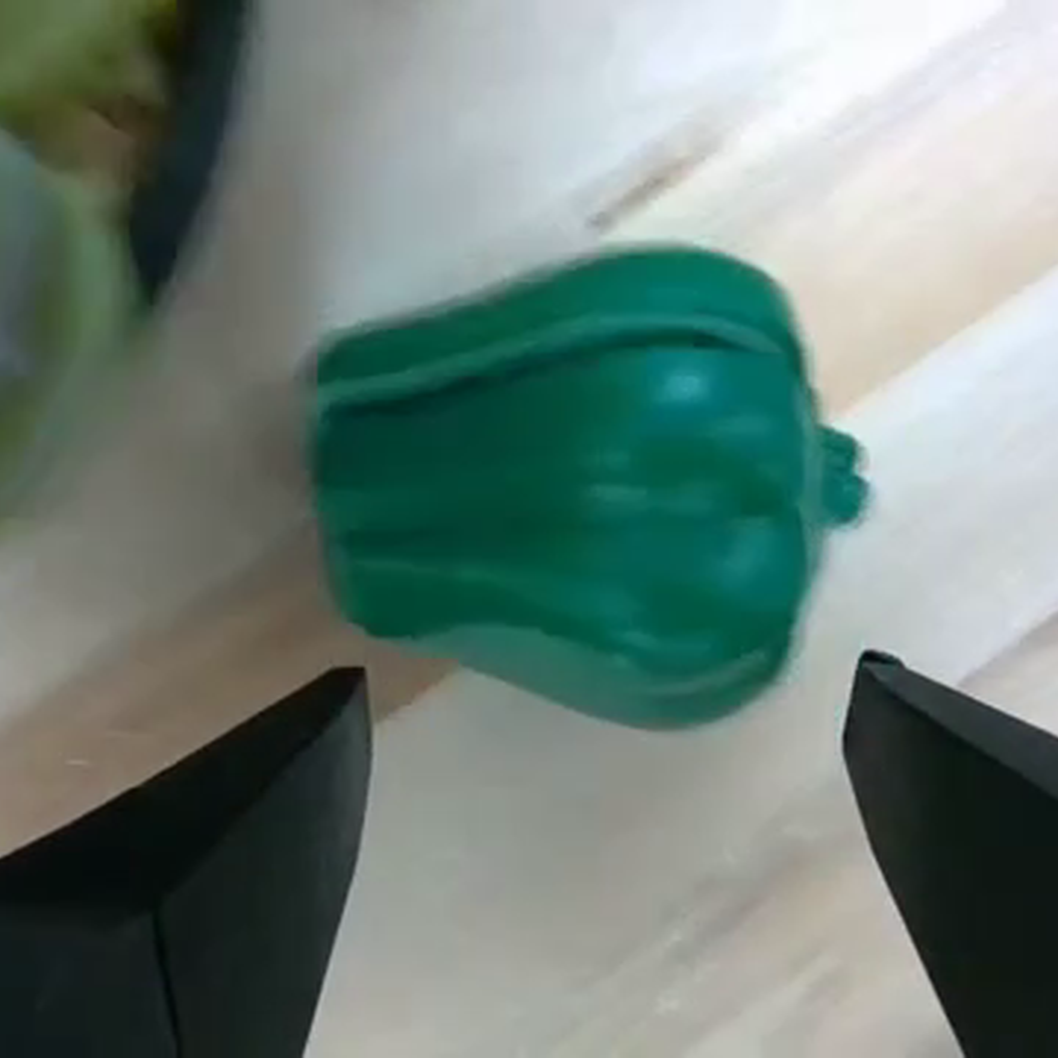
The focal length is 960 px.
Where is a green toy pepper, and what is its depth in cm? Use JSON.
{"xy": [580, 486], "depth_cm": 8.4}
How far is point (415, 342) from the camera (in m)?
0.094
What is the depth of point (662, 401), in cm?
8.3
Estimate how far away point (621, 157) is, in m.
0.121
